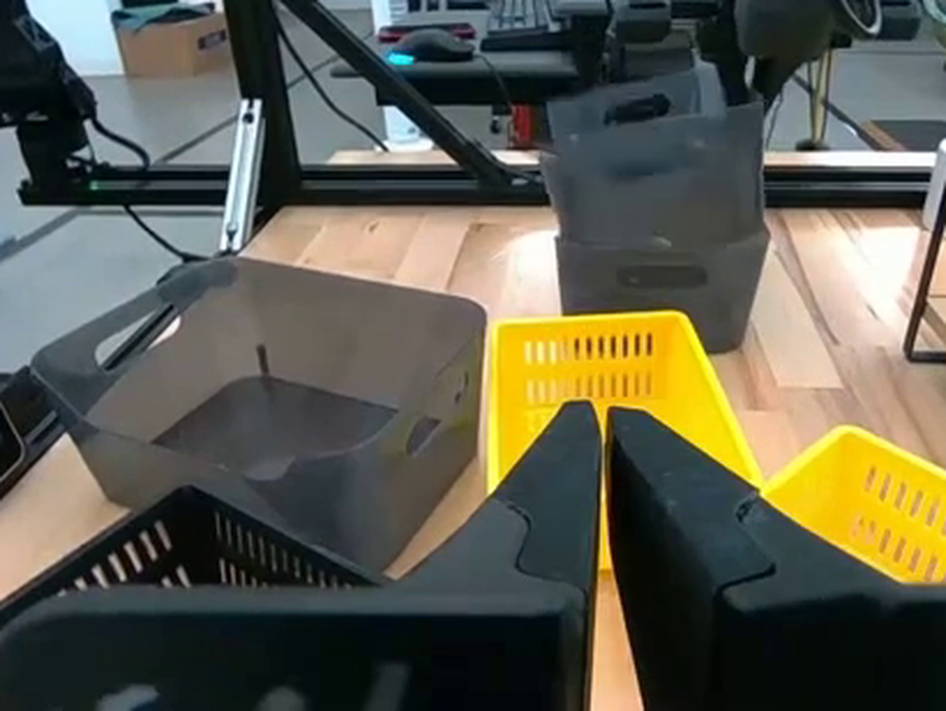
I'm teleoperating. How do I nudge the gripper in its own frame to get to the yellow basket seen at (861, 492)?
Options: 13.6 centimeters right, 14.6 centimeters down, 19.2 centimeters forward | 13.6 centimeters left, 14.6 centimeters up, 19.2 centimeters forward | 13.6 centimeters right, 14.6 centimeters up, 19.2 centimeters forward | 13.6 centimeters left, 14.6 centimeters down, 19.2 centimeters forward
13.6 centimeters right, 14.6 centimeters down, 19.2 centimeters forward
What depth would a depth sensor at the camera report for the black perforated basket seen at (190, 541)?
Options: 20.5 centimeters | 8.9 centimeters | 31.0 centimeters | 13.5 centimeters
31.0 centimeters
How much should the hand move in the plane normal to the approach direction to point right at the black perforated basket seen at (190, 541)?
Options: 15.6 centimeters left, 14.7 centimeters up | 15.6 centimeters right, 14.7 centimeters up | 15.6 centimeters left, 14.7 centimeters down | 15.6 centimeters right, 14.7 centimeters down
15.6 centimeters left, 14.7 centimeters down
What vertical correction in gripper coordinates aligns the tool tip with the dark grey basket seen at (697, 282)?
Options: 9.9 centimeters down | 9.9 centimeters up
9.9 centimeters down
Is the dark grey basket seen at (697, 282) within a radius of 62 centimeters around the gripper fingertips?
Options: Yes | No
Yes
